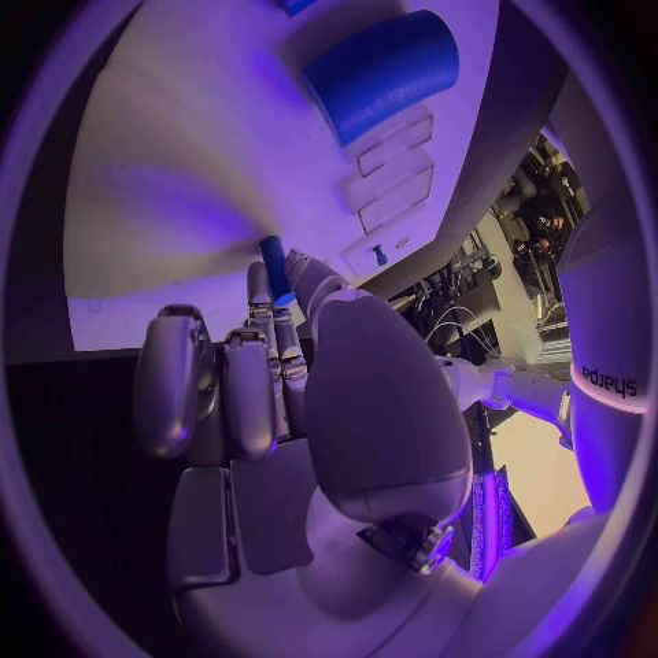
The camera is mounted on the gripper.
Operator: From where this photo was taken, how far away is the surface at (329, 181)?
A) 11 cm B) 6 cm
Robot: A
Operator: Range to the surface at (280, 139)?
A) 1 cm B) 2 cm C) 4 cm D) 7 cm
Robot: D
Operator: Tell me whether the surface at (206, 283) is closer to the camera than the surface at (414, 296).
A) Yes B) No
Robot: A
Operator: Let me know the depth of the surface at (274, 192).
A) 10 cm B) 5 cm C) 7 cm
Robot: A
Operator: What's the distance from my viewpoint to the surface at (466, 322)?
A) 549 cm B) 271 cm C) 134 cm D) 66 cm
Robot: C
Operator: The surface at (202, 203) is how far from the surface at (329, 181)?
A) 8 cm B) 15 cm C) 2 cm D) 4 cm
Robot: A
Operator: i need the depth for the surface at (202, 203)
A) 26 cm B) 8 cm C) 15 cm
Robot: B
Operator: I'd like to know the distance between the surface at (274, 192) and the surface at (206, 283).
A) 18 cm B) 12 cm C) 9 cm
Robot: C
